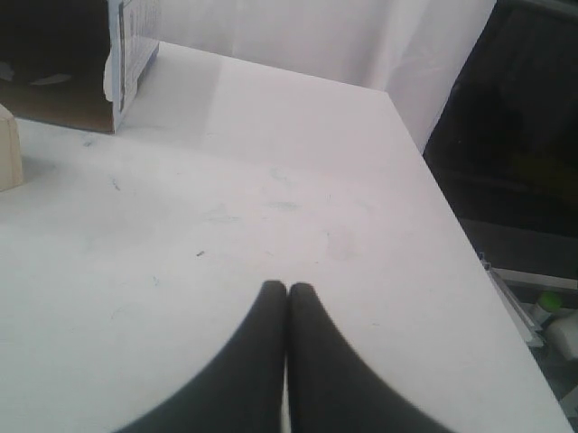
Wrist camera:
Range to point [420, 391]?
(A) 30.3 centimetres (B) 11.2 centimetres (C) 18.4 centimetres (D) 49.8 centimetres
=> A
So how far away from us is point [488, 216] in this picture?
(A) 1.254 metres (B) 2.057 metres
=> B
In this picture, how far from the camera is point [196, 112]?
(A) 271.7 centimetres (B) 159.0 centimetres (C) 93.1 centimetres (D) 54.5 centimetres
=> D
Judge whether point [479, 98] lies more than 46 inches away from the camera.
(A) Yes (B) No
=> A
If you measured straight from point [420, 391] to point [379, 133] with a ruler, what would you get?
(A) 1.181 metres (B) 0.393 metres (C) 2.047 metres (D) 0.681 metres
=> B
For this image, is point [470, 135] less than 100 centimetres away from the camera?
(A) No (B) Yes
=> A
